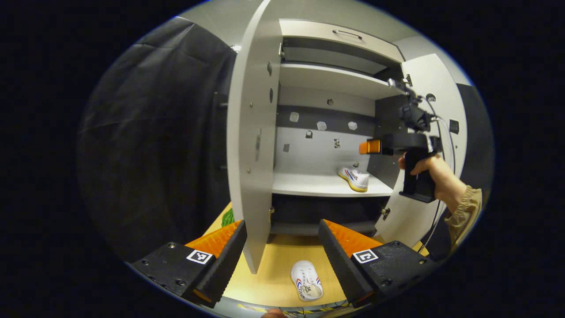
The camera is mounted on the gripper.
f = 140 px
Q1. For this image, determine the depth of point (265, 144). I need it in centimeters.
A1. 29.0 centimeters.

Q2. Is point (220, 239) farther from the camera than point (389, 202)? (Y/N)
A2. N.

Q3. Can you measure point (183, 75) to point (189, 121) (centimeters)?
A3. 31.0 centimeters.

